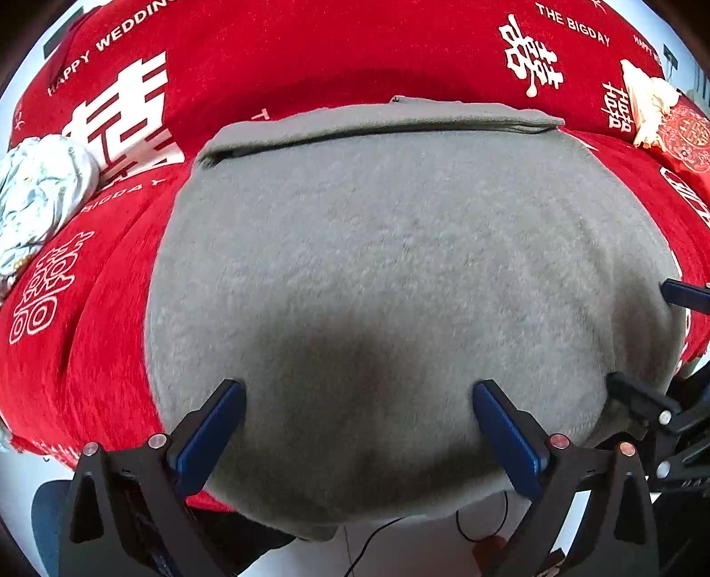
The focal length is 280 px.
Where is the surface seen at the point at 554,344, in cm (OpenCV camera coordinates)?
(9.1, 2.4, 10.1)

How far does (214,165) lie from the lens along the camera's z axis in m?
0.215

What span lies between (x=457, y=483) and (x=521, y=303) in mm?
83

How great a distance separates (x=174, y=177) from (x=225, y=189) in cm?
30.5

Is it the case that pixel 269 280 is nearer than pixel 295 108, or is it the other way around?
pixel 269 280

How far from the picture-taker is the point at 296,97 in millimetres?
395

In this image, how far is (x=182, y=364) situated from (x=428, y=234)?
0.137m

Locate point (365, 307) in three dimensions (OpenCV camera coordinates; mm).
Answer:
(4, 8, 116)

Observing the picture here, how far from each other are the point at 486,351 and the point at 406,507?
0.237 feet

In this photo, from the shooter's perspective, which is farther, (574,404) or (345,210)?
(345,210)

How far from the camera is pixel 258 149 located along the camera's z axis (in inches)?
8.71

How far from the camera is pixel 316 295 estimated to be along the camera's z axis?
121 millimetres

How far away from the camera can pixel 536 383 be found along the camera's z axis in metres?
0.095

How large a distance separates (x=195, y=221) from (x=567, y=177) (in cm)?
28.6

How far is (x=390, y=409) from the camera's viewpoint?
9.8 cm

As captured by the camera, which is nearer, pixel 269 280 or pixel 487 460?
pixel 487 460

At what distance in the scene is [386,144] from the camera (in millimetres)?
202

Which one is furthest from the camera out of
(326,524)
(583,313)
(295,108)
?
(295,108)

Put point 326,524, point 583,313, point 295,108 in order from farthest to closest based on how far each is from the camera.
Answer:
point 295,108, point 583,313, point 326,524

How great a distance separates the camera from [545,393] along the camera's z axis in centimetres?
9.3

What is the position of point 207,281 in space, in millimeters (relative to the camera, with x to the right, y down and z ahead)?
(-78, -5, 132)

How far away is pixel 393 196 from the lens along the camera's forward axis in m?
0.152

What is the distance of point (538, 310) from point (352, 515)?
0.122 m
